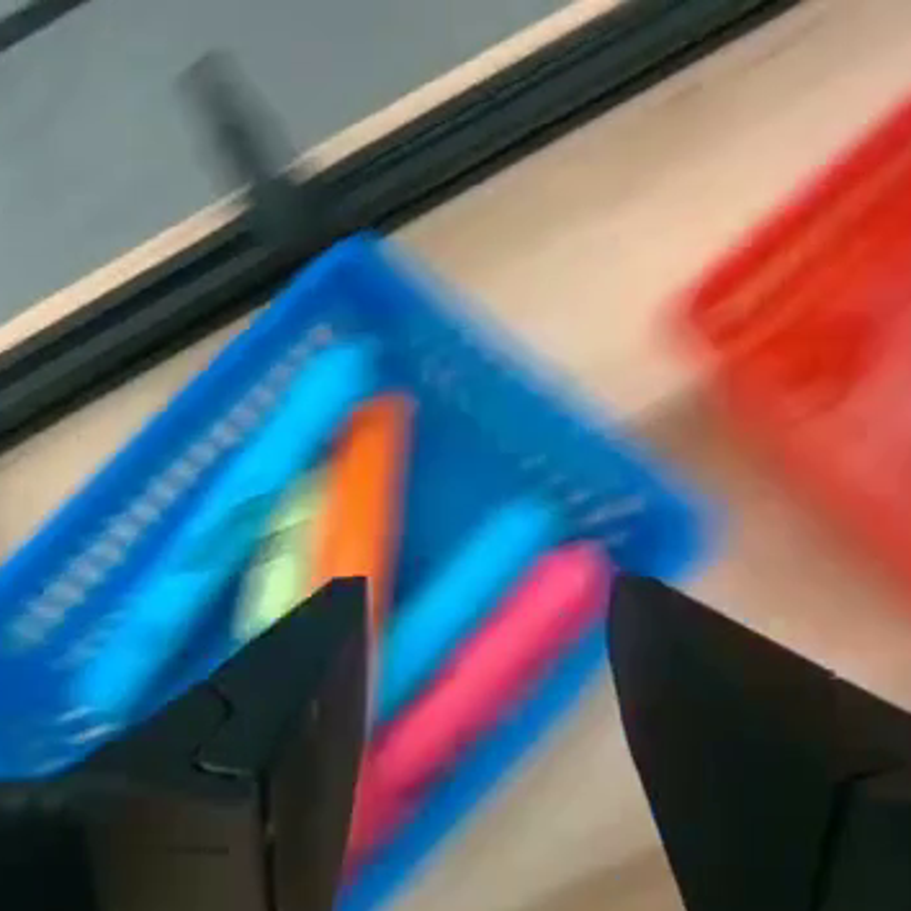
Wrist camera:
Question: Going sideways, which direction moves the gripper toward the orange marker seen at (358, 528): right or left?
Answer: Left

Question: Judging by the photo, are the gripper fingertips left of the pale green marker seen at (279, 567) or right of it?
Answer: Right

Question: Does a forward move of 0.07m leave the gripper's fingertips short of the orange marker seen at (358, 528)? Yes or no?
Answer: Yes

